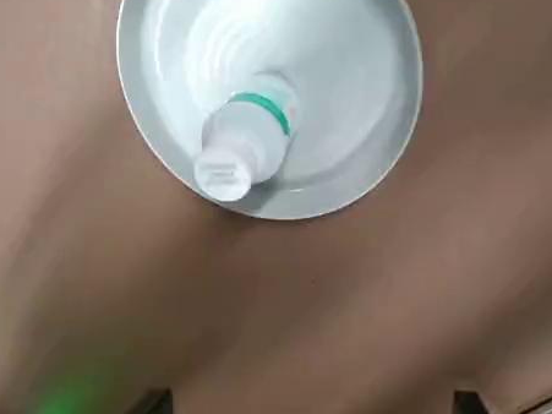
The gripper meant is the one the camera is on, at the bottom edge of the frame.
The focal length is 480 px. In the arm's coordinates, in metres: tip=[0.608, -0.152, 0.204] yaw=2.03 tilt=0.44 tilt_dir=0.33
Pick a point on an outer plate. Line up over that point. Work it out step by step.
Outer plate: at (214, 14)
Where the gripper would land: (350, 164)
Error right in the picture ≈ -0.080 m
Error up in the picture ≈ 0.092 m
Picture right, in the arm's axes = (cos(yaw), sin(yaw)) = (cos(2.03), sin(2.03)) = (-0.443, 0.896)
Picture up, in the arm's axes = (-sin(yaw), cos(yaw)) = (-0.896, -0.443)
Move = error right × picture right + error up × picture up = -0.080 × (-0.443, 0.896) + 0.092 × (-0.896, -0.443) = (-0.047, -0.112) m
Goal = tip + move = (0.608, -0.152) + (-0.047, -0.112) = (0.561, -0.264) m
Length of the move = √((-0.047)² + (-0.112)²) = 0.121 m
Lined up before the move (within 0.02 m)? 0.121 ≥ 0.02, so no
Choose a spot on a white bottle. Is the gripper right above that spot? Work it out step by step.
White bottle: at (247, 134)
Where the gripper would land: (350, 164)
Error right in the picture ≈ -0.046 m
Error up in the picture ≈ 0.046 m
Picture right, in the arm's axes = (cos(yaw), sin(yaw)) = (cos(2.03), sin(2.03)) = (-0.443, 0.896)
Picture up, in the arm's axes = (-sin(yaw), cos(yaw)) = (-0.896, -0.443)
Move = error right × picture right + error up × picture up = -0.046 × (-0.443, 0.896) + 0.046 × (-0.896, -0.443) = (-0.021, -0.062) m
Goal = tip + move = (0.608, -0.152) + (-0.021, -0.062) = (0.587, -0.214) m
Length of the move = √((-0.021)² + (-0.062)²) = 0.065 m
Lined up (within 0.02 m)? 0.065 ≥ 0.02, so no
